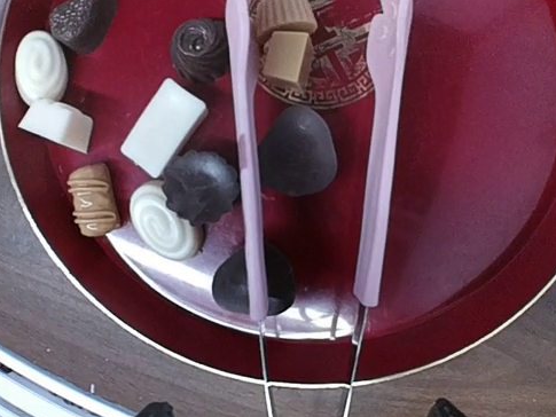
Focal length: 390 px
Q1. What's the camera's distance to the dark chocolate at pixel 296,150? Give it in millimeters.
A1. 144mm.

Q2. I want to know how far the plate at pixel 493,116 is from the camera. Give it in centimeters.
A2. 15.9cm.

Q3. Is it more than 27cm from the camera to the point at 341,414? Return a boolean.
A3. False

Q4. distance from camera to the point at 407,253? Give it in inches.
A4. 6.6in.

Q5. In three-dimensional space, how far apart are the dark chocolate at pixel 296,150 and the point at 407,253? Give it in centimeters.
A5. 7.0cm.

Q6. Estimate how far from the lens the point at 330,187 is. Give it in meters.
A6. 0.166m.

